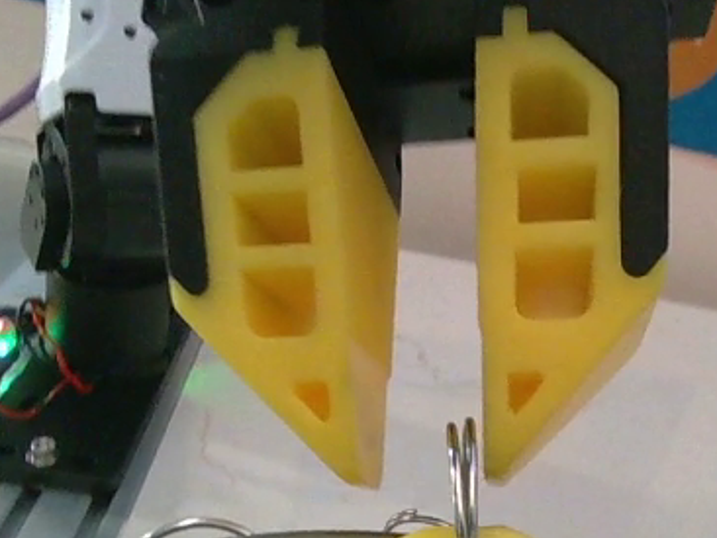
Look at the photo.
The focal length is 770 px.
<question>ok so the spot at <142, 180> and the spot at <228, 104>, which one is further away from the camera in this shot
Tell me briefly.</question>
<answer>Looks like the spot at <142, 180>.</answer>
<question>For this image, determine the depth of the spot at <641, 118>. Answer in a sentence.</question>
<answer>It's 98 mm away.</answer>
<question>Which is closest to the camera between the spot at <93, 329> and the spot at <480, 120>? Answer in a sentence.</question>
<answer>I'd say the spot at <480, 120>.</answer>
<question>i need the depth for the spot at <520, 323>
Tell me briefly.</question>
<answer>Roughly 101 mm.</answer>
